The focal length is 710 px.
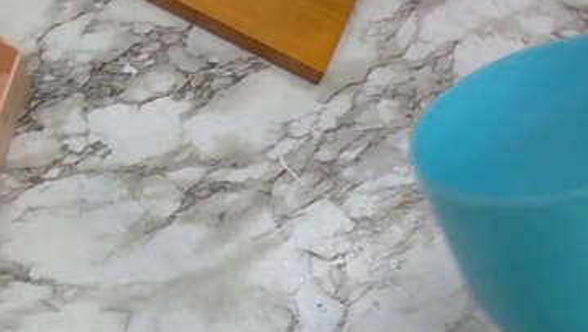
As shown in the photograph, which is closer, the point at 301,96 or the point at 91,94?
the point at 91,94

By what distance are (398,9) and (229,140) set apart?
17.0 cm

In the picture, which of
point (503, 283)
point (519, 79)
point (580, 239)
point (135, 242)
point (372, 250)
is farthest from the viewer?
point (372, 250)

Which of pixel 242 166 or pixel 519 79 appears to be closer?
pixel 519 79

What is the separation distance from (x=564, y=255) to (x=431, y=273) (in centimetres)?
32.2

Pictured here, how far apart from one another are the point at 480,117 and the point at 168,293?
11.18 inches

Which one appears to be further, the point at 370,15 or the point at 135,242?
the point at 370,15

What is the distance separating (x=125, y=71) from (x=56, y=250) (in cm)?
12.5

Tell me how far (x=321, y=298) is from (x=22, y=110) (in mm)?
217

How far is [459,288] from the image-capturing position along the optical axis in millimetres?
489

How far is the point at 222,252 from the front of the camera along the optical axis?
46.3cm

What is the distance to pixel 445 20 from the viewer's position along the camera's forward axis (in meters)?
0.557

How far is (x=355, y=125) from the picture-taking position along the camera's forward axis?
51.2 centimetres

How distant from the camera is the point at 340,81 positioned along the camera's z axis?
0.521m

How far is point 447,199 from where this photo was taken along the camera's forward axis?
18.3cm

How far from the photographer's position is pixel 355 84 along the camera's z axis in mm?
522

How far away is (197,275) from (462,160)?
27.6 centimetres

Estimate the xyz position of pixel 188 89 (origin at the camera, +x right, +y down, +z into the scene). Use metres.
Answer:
(-0.068, -0.049, 0.494)

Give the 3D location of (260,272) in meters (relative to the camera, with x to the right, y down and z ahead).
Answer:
(-0.021, 0.069, 0.464)

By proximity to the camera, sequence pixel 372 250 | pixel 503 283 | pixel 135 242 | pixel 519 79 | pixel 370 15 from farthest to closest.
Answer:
pixel 370 15 > pixel 372 250 > pixel 135 242 > pixel 519 79 > pixel 503 283

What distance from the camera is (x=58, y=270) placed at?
440mm

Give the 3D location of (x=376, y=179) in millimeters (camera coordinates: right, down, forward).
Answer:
(59, 10, 502)

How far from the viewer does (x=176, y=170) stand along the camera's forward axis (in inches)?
18.69
